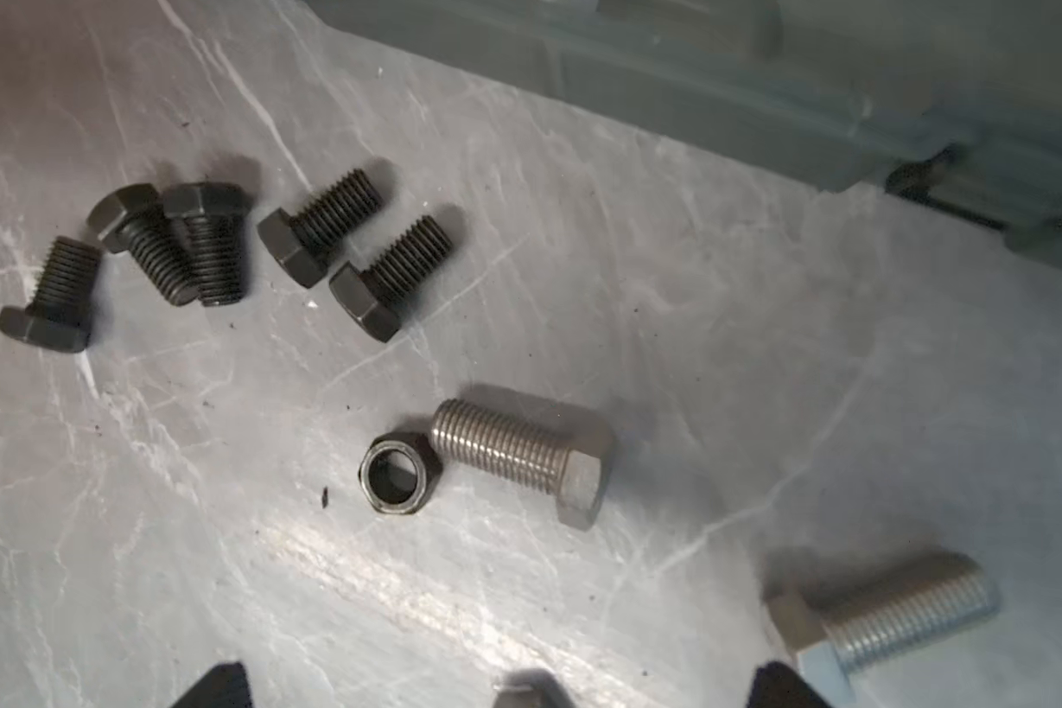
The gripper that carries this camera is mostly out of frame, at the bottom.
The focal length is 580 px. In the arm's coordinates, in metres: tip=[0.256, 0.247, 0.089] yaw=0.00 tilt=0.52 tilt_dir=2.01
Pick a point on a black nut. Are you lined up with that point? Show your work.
Black nut: pixel (397, 466)
Spot straight below the gripper: (553, 547)
Error right in the picture: about -0.047 m
Error up in the picture: about 0.020 m
Picture right, in the arm's axes = (cos(yaw), sin(yaw)) = (cos(0.00), sin(0.00)) = (1.000, 0.000)
Picture up, in the arm's axes = (-sin(yaw), cos(yaw)) = (0.000, 1.000)
Move = error right * picture right + error up * picture up = -0.047 * (1.000, 0.000) + 0.020 * (0.000, 1.000) = (-0.047, 0.020) m
Target = tip + move = (0.256, 0.247) + (-0.047, 0.020) = (0.209, 0.267) m
Distance to move = sqrt((-0.047)^2 + 0.020^2) = 0.051 m
Lined up (within 0.02 m)? 0.051 >= 0.02, so no
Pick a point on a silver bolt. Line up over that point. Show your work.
Silver bolt: pixel (478, 436)
Spot straight below the gripper: (553, 547)
Error right in the picture: about -0.018 m
Error up in the picture: about 0.031 m
Picture right, in the arm's axes = (cos(yaw), sin(yaw)) = (cos(0.00), sin(0.00)) = (1.000, 0.000)
Picture up, in the arm's axes = (-sin(yaw), cos(yaw)) = (0.000, 1.000)
Move = error right * picture right + error up * picture up = -0.018 * (1.000, 0.000) + 0.031 * (0.000, 1.000) = (-0.018, 0.031) m
Target = tip + move = (0.256, 0.247) + (-0.018, 0.031) = (0.238, 0.278) m
Distance to move = sqrt((-0.018)^2 + 0.031^2) = 0.036 m
Lined up already (within 0.02 m)? 0.036 >= 0.02, so no
